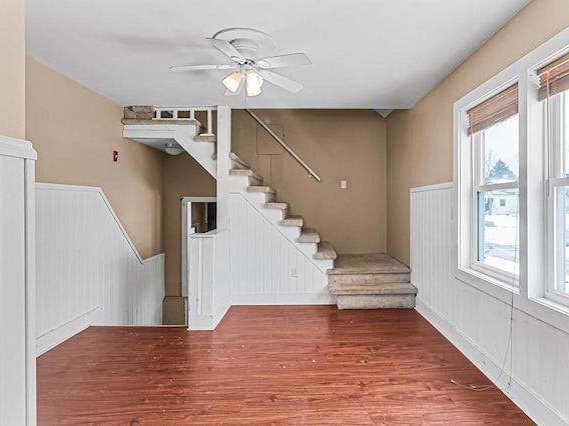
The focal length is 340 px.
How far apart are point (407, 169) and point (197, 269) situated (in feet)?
8.81

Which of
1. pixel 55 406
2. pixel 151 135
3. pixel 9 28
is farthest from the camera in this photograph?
pixel 151 135

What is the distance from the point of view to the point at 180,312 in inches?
216

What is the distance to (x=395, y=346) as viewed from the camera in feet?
9.34

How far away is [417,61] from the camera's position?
275 cm

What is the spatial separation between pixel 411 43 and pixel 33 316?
2.70 meters

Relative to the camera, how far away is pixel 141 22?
2.23 m

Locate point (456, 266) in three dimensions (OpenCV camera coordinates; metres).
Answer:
(1.44, 0.45, 2.80)

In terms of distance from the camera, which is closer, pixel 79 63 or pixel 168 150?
pixel 79 63

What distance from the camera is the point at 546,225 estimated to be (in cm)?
187

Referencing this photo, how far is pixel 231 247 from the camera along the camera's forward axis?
417cm

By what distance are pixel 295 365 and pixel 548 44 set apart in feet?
8.37

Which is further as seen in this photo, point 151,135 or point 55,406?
point 151,135

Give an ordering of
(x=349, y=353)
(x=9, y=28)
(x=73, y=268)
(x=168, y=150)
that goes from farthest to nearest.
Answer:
(x=168, y=150) > (x=73, y=268) > (x=349, y=353) > (x=9, y=28)

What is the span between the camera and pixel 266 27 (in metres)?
2.26

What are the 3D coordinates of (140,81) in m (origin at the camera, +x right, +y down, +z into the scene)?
(-1.37, -1.26, 3.31)

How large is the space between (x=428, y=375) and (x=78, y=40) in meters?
3.43

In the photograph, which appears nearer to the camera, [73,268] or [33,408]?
[33,408]

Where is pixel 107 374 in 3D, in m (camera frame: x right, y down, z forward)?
(-1.25, 1.15, 2.47)

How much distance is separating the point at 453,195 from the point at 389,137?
2255mm

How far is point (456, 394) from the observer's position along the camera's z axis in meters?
2.13

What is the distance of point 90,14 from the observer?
2.13 metres

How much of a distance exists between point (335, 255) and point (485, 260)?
177cm
